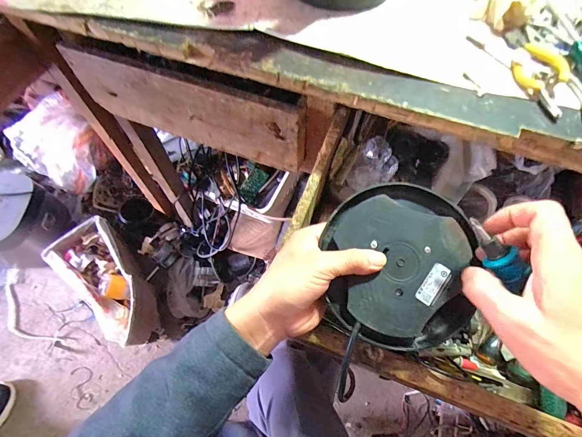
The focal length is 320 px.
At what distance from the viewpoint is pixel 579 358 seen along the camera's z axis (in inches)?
7.37

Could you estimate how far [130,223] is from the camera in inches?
44.88

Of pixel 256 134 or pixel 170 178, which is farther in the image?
pixel 170 178

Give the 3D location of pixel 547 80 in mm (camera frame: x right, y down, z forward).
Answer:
(267, -144, 329)

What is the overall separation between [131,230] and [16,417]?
578mm

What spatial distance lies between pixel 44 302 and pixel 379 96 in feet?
3.936

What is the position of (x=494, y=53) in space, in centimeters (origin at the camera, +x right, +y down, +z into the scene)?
(22.7, -18.3, 35.1)

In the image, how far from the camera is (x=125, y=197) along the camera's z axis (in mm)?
1124

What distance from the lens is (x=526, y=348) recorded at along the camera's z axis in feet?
0.659

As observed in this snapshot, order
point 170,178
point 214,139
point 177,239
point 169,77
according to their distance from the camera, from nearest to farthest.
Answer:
point 169,77 < point 214,139 < point 170,178 < point 177,239

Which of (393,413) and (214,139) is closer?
(214,139)

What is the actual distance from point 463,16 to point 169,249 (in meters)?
0.946

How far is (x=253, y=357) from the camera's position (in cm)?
27.9

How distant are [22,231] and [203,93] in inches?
35.19

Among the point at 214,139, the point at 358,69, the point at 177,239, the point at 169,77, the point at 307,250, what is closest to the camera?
the point at 307,250

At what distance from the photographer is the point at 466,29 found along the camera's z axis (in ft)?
1.210

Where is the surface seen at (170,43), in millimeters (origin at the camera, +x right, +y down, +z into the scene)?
(-140, -203, 366)

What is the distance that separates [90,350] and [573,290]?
1153mm

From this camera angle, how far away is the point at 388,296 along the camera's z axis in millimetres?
292

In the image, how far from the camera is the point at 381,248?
0.302 m

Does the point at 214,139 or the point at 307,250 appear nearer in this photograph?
the point at 307,250

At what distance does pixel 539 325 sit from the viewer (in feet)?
0.651

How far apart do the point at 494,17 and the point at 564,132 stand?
0.540ft
